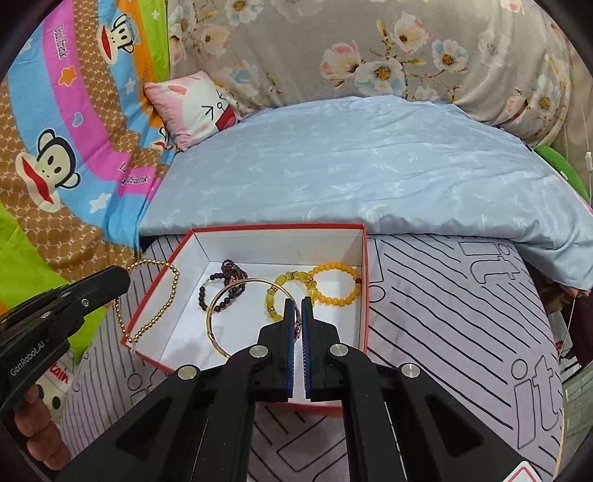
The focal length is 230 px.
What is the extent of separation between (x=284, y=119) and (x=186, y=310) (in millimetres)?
774

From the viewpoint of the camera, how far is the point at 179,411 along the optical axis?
4.7 centimetres

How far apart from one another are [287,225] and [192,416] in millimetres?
227

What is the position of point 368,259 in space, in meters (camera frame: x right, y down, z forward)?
(0.091, 0.013, 0.284)

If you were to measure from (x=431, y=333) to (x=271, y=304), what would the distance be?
179 mm

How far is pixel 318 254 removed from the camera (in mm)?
279

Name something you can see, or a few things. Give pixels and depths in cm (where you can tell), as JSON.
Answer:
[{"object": "dark bead bracelet", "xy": [222, 287]}, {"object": "red box", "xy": [365, 296], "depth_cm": 17.9}, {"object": "gold bead chain", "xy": [155, 300]}, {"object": "thin gold bangle", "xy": [222, 314]}]

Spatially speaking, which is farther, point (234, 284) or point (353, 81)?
point (353, 81)

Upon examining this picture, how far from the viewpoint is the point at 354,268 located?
10.87 inches

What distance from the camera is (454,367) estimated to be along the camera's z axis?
16.2 centimetres

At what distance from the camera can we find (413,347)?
0.190 m

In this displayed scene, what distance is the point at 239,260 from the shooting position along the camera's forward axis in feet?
1.033

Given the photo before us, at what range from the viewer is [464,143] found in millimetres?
475

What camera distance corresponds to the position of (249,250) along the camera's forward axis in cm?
29.8

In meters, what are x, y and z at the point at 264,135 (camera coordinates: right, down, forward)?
(-0.106, -0.361, 0.658)

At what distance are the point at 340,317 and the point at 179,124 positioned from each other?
864mm

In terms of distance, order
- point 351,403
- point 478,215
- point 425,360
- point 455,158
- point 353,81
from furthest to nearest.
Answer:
point 353,81
point 455,158
point 478,215
point 425,360
point 351,403

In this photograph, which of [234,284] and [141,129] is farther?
[141,129]
